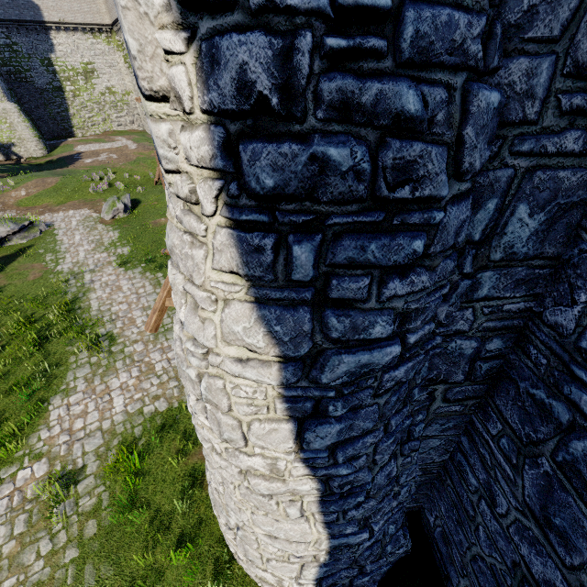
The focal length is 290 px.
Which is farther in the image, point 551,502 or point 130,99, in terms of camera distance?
point 130,99

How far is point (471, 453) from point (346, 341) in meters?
3.24

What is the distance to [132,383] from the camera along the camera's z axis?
8750 mm

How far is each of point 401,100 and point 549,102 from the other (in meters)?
1.12

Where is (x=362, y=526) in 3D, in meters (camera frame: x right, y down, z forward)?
(0.98, 3.27, 4.13)

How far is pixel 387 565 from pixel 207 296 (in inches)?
228

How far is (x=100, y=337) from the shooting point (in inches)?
411

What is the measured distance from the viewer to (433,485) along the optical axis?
5.21 metres

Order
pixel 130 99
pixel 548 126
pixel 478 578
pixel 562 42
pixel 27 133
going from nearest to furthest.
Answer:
pixel 562 42
pixel 548 126
pixel 478 578
pixel 27 133
pixel 130 99

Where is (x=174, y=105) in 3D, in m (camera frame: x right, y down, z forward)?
(-0.69, -1.09, 1.70)

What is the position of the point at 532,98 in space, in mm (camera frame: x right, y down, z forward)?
(1476, -1204, 1813)

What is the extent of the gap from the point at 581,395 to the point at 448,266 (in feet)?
5.33

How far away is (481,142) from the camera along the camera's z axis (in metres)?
1.78

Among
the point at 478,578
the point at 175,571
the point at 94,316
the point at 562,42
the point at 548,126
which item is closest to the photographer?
the point at 562,42

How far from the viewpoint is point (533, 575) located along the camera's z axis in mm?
3135

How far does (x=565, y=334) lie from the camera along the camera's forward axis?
257cm

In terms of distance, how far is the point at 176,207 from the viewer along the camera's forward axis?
211cm

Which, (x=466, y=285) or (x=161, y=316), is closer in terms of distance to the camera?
(x=466, y=285)

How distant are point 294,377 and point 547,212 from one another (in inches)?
93.5

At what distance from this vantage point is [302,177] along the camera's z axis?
1652 mm

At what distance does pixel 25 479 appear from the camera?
6695 mm

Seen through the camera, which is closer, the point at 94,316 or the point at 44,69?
the point at 94,316

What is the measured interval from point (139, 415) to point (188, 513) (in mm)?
2984
